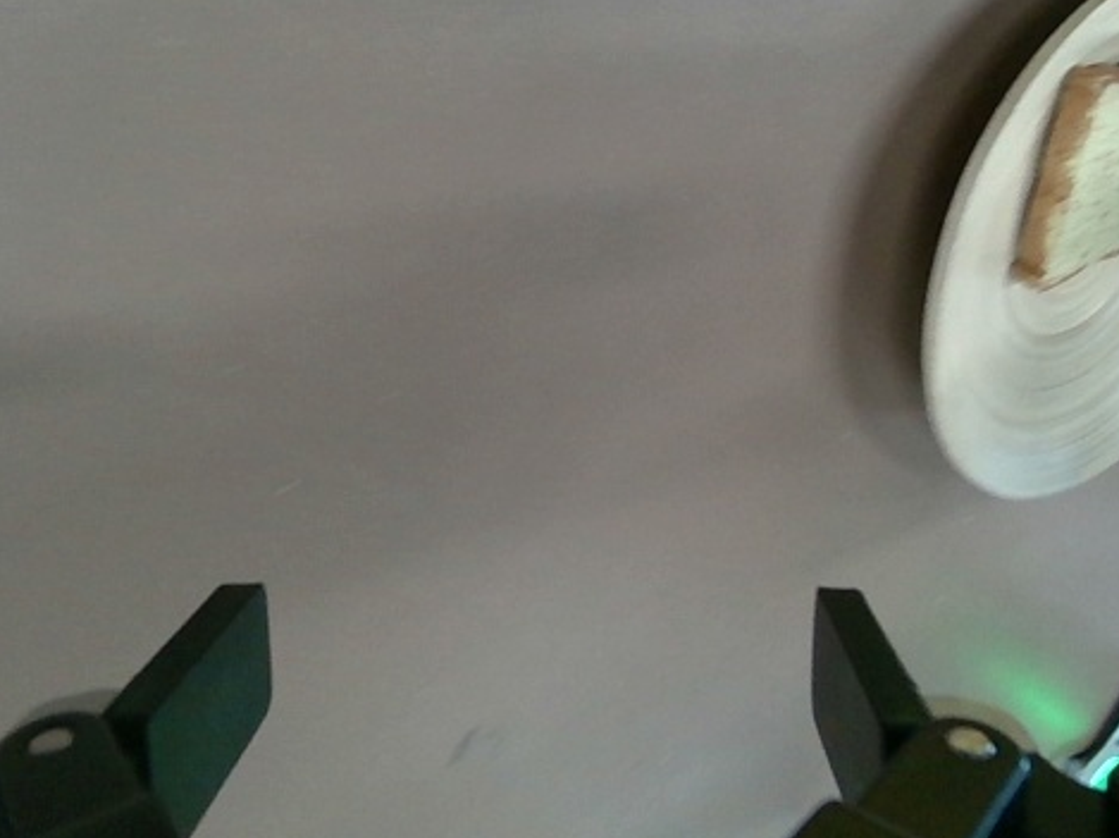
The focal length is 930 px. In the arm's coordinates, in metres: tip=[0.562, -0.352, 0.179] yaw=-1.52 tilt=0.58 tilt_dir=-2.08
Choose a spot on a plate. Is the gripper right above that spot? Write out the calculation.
Plate: at (1046, 378)
Going straight down, the gripper lands at: (302, 304)
Gap right in the image ≈ 0.394 m
Gap up in the image ≈ -0.128 m
Image right, in the arm's axes = (cos(yaw), sin(yaw)) = (cos(-1.52), sin(-1.52)) = (0.051, -0.999)
Image up, in the arm's axes = (-sin(yaw), cos(yaw)) = (0.999, 0.051)
Move = gap right × image right + gap up × image up = 0.394 × (0.051, -0.999) + (-0.128) × (0.999, 0.051) = (-0.108, -0.400) m
Target = tip + move = (0.562, -0.352) + (-0.108, -0.400) = (0.454, -0.752) m
Distance to move = √((-0.108)² + (-0.400)²) = 0.414 m
Lined up (within 0.02 m)? 0.414 ≥ 0.02, so no
